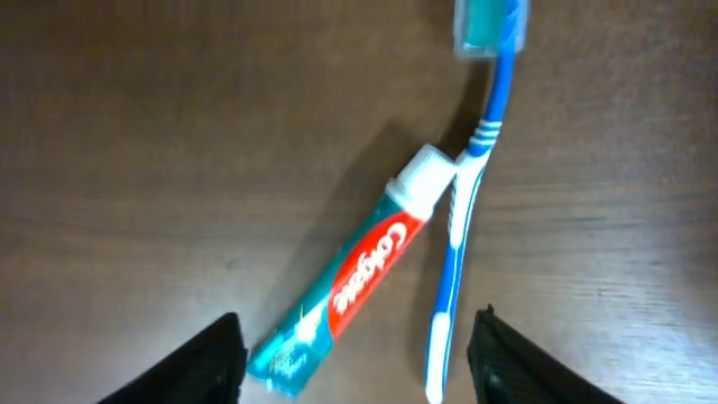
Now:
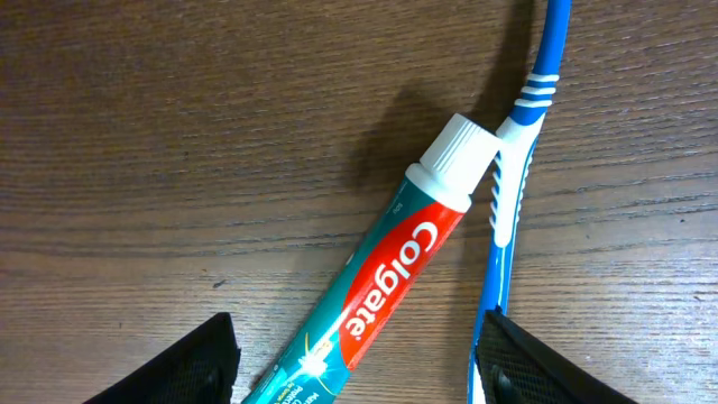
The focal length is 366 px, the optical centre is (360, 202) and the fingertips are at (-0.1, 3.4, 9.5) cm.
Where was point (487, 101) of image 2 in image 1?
[451, 134]
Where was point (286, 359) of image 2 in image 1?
[284, 325]
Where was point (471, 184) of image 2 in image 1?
[434, 198]
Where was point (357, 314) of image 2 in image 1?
[342, 294]
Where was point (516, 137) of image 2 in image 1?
[469, 165]
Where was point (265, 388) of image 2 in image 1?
[265, 348]
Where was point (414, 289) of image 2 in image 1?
[387, 276]
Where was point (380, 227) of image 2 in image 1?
[363, 226]
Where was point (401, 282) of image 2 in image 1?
[376, 270]
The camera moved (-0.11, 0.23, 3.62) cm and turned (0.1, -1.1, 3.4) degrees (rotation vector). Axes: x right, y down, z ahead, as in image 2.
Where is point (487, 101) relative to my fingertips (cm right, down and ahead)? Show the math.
Match in image 1: (451, 134)
Lens distortion: small
Corrected for the turn = (451, 134) rotated by (-0.1, 1.1, -3.4) degrees = (454, 129)
Parallax in x = 454 - 487 = -33 px
Pixels from centre = 454 - 360 = 94 px
Depth = (focal length * move right - pixels from centre * move ahead) / parallax = (366 * (-0.11) - 94 * 3.62) / (-33) = (-40.26 - 340.28) / (-33) = -380.54 / (-33) = 11.5 cm
Right of the camera = (x - centre x) * depth / focal length = (487 - 360) * 11.5 / 366 = 4.0 cm
Down from the camera = (y - centre y) * depth / focal length = (101 - 202) * 11.5 / 366 = -3.2 cm
From the fingertips = (right, down, depth) - fingertips = (4.0, -3.2, 11.5) - (-0.1, 3.4, 9.5) = (4.1, -6.6, 2.0) cm
Between the fingers? no
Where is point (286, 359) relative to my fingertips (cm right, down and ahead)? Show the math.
Match in image 1: (284, 325)
Lens distortion: small
Corrected for the turn = (284, 325) rotated by (-0.1, 1.1, -3.4) degrees = (299, 329)
Parallax in y = 329 - 359 = -30 px
Pixels from centre = 329 - 202 = 127 px
Depth = (focal length * move down - pixels from centre * move ahead) / parallax = (366 * 0.23 - 127 * 3.62) / (-30) = (84.18 - 459.74) / (-30) = -375.56 / (-30) = 12.5 cm
Right of the camera = (x - centre x) * depth / focal length = (286 - 360) * 12.5 / 366 = -2.5 cm
Down from the camera = (y - centre y) * depth / focal length = (359 - 202) * 12.5 / 366 = 5.4 cm
From the fingertips = (right, down, depth) - fingertips = (-2.5, 5.4, 12.5) - (-0.1, 3.4, 9.5) = (-2.4, 2.0, 3.0) cm
Between the fingers? no
